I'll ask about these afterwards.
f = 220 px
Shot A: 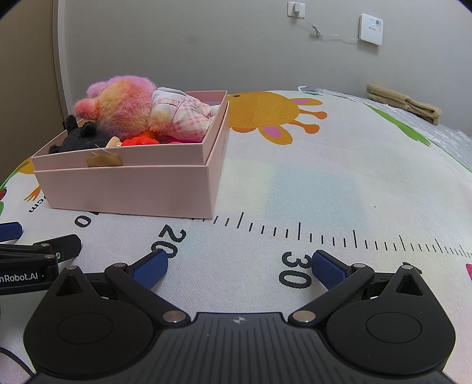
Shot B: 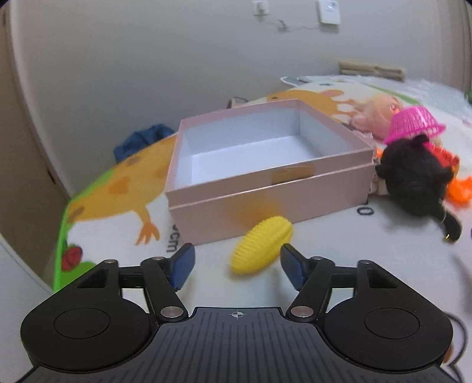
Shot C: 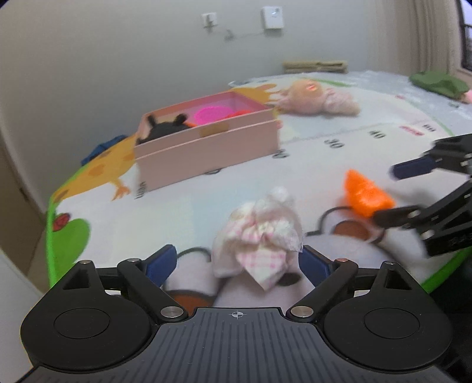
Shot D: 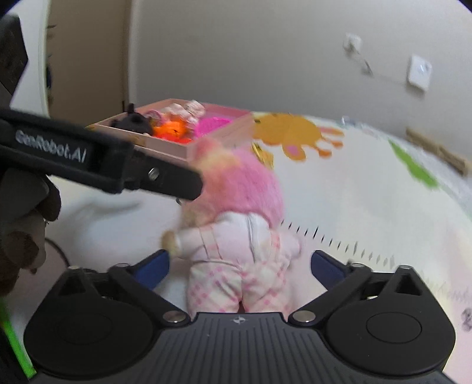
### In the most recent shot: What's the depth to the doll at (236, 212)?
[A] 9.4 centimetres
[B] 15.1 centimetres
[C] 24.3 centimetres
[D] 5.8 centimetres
[B] 15.1 centimetres

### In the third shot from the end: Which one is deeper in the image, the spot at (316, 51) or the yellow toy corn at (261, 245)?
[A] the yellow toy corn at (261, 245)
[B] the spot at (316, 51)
[B] the spot at (316, 51)

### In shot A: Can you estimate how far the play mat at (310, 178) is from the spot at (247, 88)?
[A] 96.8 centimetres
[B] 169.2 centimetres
[A] 96.8 centimetres

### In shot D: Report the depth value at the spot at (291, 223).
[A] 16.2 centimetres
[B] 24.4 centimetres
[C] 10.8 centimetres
[B] 24.4 centimetres

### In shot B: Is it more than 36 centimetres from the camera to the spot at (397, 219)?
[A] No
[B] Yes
[A] No

